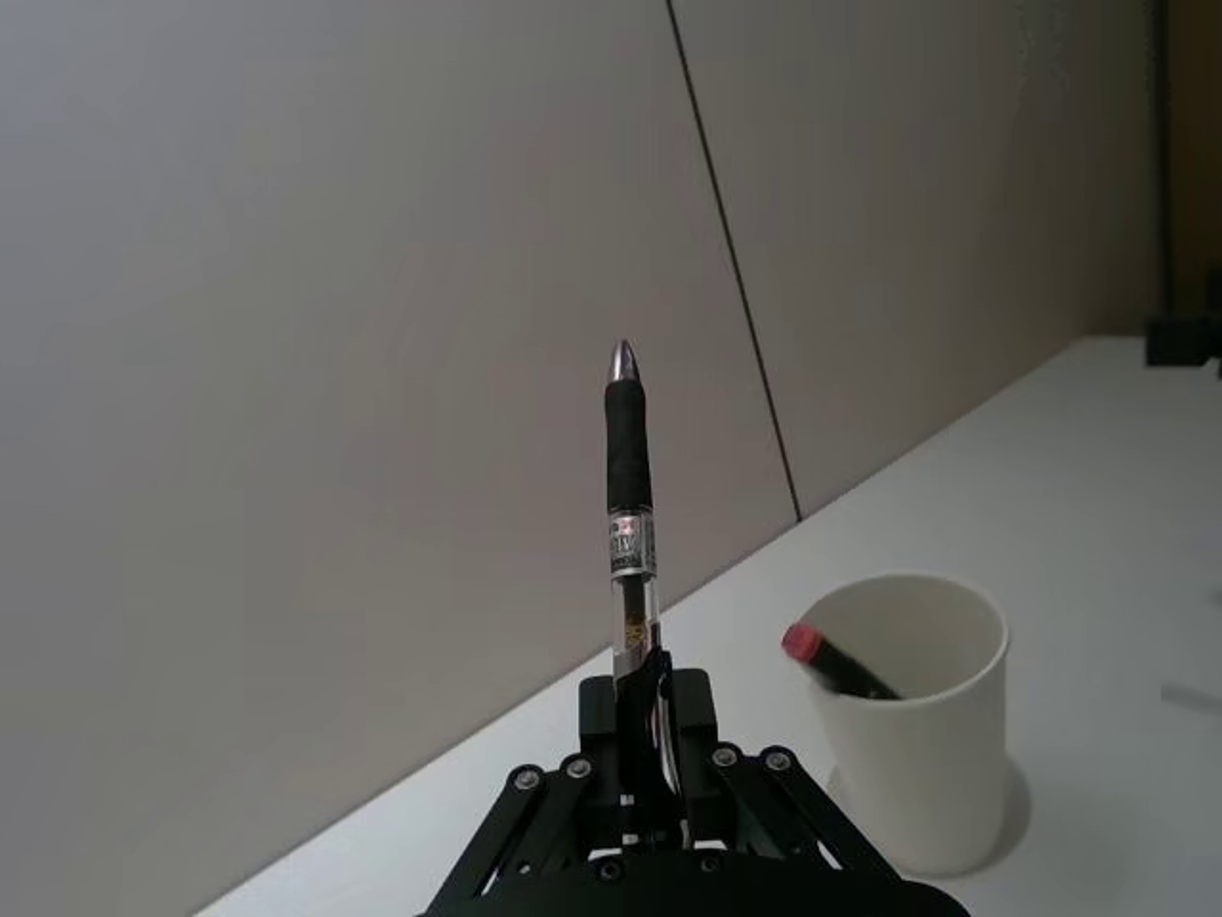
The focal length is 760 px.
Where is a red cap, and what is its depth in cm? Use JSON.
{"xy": [804, 639], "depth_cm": 26.7}
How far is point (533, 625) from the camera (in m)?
0.517
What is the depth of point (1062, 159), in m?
0.724
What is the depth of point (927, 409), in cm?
68.9
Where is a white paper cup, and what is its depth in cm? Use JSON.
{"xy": [923, 755], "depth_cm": 28.5}
